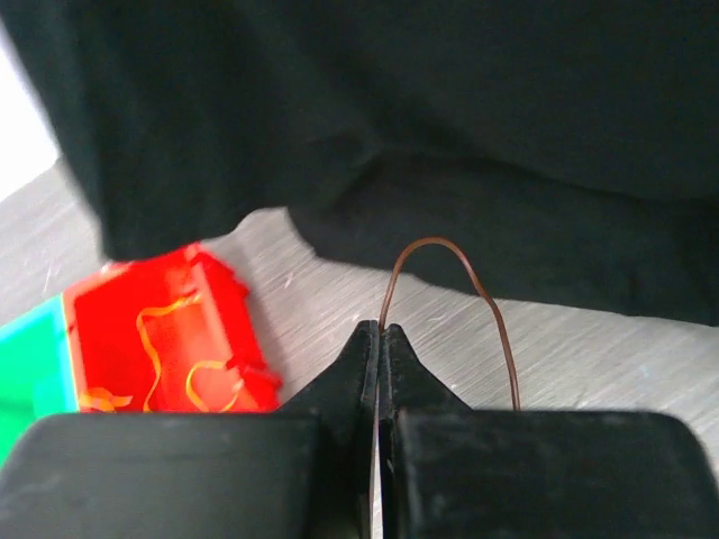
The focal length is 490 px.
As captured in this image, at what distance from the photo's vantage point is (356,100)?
8.13 inches

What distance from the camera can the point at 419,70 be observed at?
0.159 meters

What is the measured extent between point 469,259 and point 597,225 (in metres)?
0.092

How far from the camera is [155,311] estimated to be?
442 mm

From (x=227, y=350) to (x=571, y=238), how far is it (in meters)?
0.249

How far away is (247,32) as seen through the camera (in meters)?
0.171

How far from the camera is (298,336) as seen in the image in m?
0.409

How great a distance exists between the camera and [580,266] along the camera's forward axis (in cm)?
33.4

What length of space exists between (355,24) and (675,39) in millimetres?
86

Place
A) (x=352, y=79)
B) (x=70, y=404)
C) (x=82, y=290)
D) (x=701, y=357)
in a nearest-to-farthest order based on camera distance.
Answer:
(x=352, y=79) → (x=701, y=357) → (x=82, y=290) → (x=70, y=404)

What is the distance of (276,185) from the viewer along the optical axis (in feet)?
0.902

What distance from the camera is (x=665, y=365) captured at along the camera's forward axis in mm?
316

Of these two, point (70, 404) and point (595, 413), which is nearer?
point (595, 413)

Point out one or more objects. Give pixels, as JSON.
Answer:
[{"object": "thin brown cable", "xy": [463, 258]}]

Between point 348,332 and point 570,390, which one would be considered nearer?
point 570,390

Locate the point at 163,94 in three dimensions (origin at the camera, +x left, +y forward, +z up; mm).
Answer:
(75, 191, 67)

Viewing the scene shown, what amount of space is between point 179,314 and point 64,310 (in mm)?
88

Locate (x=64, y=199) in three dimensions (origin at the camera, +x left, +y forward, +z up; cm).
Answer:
(32.6, 55.6, 7.8)
